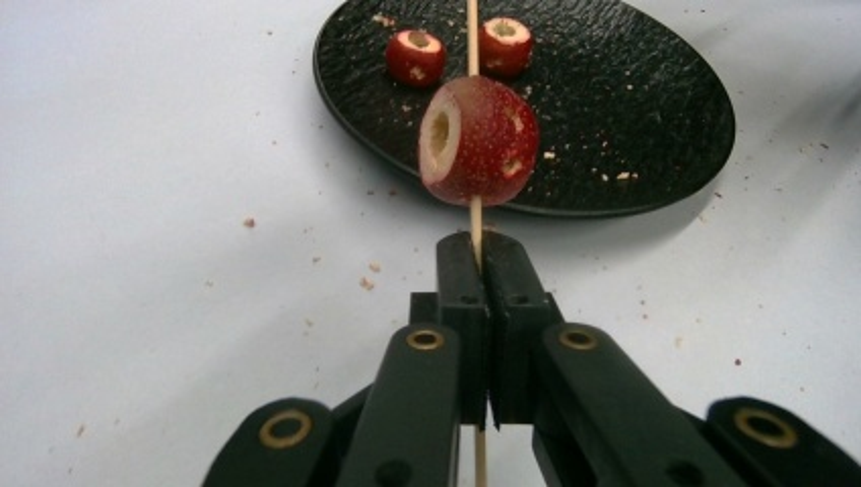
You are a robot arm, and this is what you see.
- How wide must the gripper open to fit around the cored red fruit at (480, 126)? Use cm.
- 2.3 centimeters
- How far back from the lens is the cored red fruit at (480, 126)? Use cm.
- I'd estimate 8.0 centimeters.
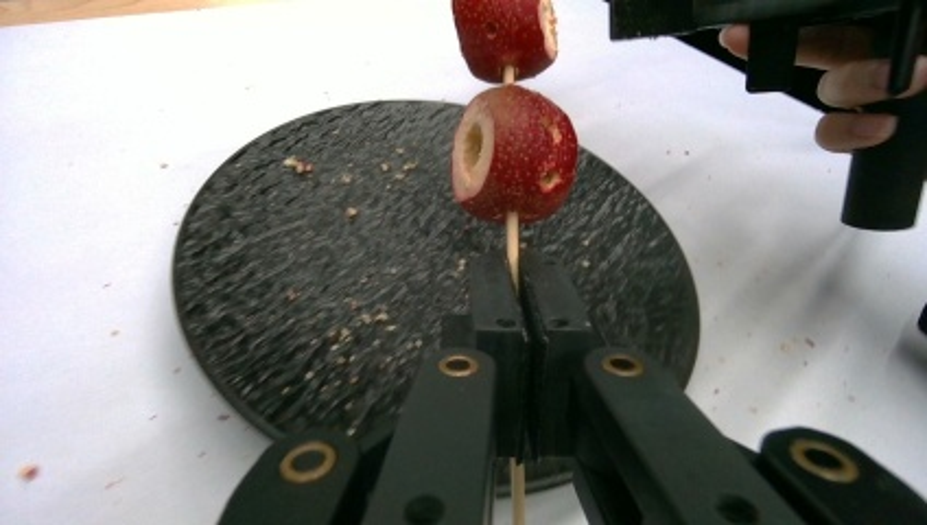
- How far back from the lens is the black round plate? Use cm.
- I'd estimate 19.4 centimeters.
